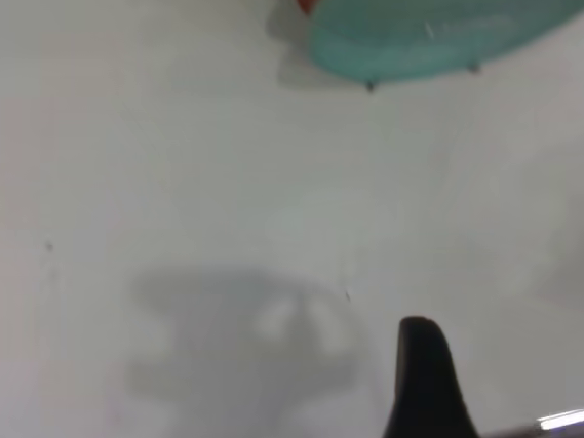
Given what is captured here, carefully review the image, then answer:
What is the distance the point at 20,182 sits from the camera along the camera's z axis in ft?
1.526

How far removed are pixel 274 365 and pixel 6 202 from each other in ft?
0.742

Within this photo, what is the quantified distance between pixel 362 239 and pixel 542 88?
0.616ft

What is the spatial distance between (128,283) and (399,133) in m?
0.232

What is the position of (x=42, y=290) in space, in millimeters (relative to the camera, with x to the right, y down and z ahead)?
(-177, 51, 457)

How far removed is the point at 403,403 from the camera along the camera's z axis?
0.096 meters

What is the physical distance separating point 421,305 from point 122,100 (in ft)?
0.890

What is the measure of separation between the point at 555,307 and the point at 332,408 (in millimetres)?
185

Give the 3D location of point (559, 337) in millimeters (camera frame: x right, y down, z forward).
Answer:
(201, 90, 471)

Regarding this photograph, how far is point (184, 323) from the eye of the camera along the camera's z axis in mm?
459

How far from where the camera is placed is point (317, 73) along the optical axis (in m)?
0.487

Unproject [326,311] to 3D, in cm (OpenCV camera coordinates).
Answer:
(2.6, 6.9, 46.5)

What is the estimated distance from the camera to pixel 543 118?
19.34 inches

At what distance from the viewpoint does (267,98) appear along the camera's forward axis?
18.97 inches

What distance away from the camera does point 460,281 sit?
1.550ft

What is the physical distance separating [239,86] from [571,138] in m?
0.261

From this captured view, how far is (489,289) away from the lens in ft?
1.551

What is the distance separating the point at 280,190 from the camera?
0.474 meters
